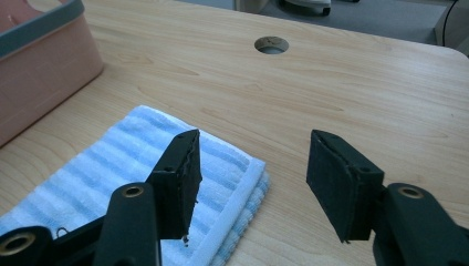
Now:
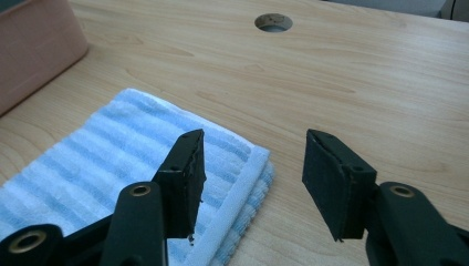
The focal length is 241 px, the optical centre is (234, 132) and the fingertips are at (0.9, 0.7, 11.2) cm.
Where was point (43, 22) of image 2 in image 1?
[68, 46]
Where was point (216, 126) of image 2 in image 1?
[219, 140]
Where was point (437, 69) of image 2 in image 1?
[418, 90]
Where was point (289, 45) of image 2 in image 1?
[285, 67]
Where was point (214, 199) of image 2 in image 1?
[217, 204]
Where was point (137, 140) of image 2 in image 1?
[149, 151]
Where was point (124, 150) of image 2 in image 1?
[138, 160]
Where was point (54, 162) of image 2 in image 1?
[78, 170]
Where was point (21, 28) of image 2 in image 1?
[49, 52]
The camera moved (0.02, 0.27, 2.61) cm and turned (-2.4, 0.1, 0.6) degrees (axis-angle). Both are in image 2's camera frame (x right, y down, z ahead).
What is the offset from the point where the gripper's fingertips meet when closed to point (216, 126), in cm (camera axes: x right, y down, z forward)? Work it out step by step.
In image 1: (219, 140)
Lens distortion: small
With the camera's turn undone = (219, 140) rotated by (2.4, -0.1, -0.6) degrees = (219, 130)
Shift in y = 130 - 126 = 4 px, too small to triangulate
Depth by eye ≈ 18.1 cm
Right of the camera = (x - centre x) × depth / focal length = (216 - 234) × 18.1 / 241 = -1.4 cm
Down from the camera = (y - centre y) × depth / focal length = (126 - 132) × 18.1 / 241 = -0.5 cm
Offset = (right, down, depth) - fingertips = (-1.4, -0.5, 18.1) - (0.9, 0.7, 11.2) = (-2.3, -1.2, 6.9) cm
Between the fingers? no
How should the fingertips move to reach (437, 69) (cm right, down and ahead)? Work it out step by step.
In image 1: (418, 90)
Lens distortion: small
With the camera's turn undone = (418, 90) rotated by (2.4, -0.1, -0.6) degrees = (418, 78)
Shift in x = 418 - 437 = -19 px
Pixels from centre = 418 - 234 = 184 px
Depth = (focal length × move right - pixels from centre × move ahead) / shift = (241 × 0.02 - 184 × 2.61) / (-19) = (4.82 - 480.24) / (-19) = -475.42 / (-19) = 25.0 cm
Right of the camera ≈ 21.3 cm
Down from the camera ≈ -6.6 cm
Offset = (right, down, depth) - fingertips = (21.3, -6.6, 25.0) - (0.9, 0.7, 11.2) = (20.4, -7.3, 13.8) cm
Between the fingers? no
